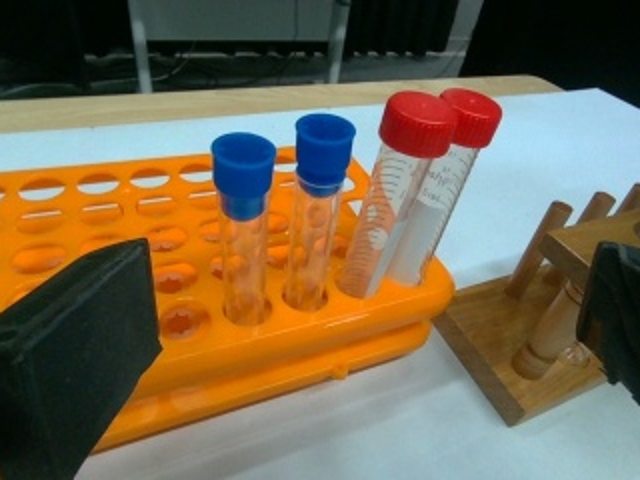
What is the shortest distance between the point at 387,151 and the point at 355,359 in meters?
0.093

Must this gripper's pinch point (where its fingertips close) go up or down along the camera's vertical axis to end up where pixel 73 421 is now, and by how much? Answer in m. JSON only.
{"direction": "down", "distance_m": 0.019}

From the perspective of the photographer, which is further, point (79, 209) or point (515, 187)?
point (515, 187)

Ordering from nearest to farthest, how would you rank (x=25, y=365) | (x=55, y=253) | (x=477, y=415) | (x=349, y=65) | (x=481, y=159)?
1. (x=25, y=365)
2. (x=55, y=253)
3. (x=477, y=415)
4. (x=481, y=159)
5. (x=349, y=65)

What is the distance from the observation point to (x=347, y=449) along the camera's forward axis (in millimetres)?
171

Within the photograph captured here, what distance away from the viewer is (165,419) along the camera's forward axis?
0.500 ft

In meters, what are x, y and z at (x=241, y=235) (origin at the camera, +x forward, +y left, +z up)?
(0.123, 0.022, 0.001)

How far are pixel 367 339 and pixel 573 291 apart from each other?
0.081 meters

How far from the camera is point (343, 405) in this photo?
0.608 ft

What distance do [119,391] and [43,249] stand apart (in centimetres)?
12.1

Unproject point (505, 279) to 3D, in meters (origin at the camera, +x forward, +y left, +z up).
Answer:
(0.237, -0.102, -0.021)

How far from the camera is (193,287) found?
0.161 meters

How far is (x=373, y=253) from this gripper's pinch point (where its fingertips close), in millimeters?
41

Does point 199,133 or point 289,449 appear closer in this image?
point 289,449

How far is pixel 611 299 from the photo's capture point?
0.075 metres

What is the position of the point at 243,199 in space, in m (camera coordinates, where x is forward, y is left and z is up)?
(0.112, 0.020, 0.011)

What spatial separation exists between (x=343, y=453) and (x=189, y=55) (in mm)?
2097

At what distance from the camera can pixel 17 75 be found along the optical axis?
1.615 meters

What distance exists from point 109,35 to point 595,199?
2.111 metres

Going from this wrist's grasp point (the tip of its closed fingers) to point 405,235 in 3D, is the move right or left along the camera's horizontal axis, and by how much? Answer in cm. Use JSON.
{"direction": "right", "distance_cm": 2.0}

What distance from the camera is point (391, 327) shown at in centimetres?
17.3

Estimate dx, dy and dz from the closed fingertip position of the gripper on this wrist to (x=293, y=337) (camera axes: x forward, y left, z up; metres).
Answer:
(0.042, 0.021, -0.028)

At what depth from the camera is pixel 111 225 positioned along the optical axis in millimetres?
180

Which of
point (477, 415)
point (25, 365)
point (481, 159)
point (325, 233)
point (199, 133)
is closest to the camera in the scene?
point (25, 365)

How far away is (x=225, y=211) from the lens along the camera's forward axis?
0.386 feet

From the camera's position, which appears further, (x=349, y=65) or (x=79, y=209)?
(x=349, y=65)

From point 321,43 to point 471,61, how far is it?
3.076 ft
